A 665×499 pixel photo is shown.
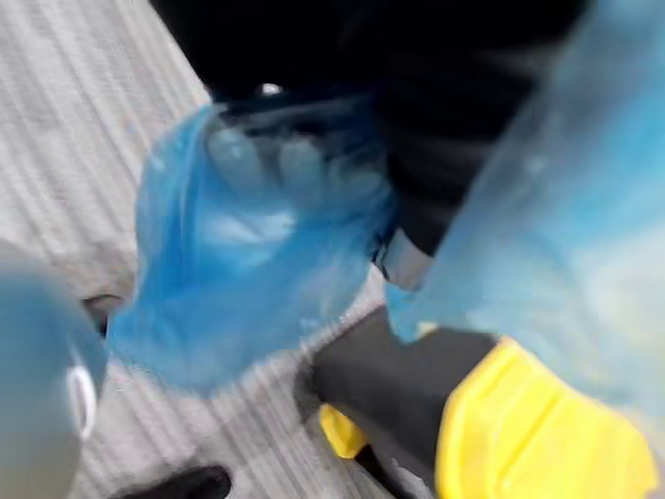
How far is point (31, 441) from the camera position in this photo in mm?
161

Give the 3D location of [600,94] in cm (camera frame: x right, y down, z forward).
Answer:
(3.3, -2.1, 4.0)

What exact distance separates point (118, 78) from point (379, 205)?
2.082ft

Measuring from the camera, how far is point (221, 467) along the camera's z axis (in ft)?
1.766

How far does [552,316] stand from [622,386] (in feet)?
0.209

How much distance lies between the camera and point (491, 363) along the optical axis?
0.311 m

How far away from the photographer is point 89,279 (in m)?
0.468

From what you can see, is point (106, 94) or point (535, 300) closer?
point (535, 300)

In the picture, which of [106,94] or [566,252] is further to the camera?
[106,94]

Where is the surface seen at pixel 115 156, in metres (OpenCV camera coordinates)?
(-0.359, -0.159, 0.499)

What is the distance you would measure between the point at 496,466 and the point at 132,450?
51.7 cm

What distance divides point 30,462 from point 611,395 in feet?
0.872

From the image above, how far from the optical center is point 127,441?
477 mm

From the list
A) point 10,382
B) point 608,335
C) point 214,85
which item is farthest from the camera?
point 10,382

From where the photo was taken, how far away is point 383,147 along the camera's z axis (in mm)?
65

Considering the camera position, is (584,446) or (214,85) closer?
(214,85)

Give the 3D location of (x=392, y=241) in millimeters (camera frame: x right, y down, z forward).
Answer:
(13, -4, 83)

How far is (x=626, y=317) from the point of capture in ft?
0.257

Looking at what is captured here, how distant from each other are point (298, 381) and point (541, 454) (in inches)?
17.19

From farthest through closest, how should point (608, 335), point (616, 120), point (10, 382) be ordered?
1. point (10, 382)
2. point (608, 335)
3. point (616, 120)

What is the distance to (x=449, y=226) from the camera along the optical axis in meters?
0.065

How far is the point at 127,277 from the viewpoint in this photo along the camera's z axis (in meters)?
0.491

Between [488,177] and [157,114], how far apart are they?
2.058 ft
